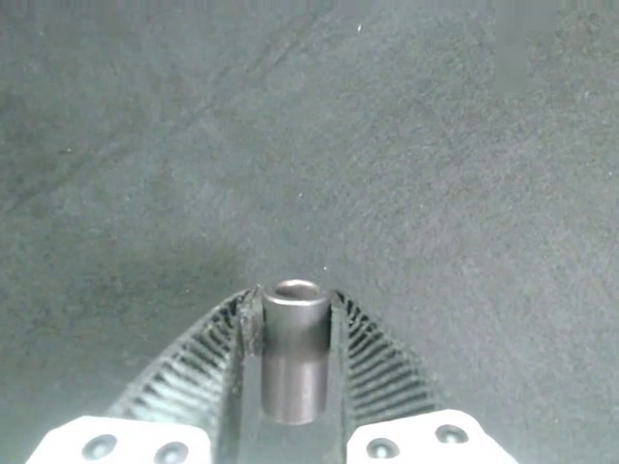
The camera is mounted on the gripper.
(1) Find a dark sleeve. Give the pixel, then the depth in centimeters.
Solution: [292, 378], 12 centimeters
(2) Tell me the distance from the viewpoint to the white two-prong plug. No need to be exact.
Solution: Not in view
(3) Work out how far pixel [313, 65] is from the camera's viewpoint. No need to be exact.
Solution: 18 centimeters
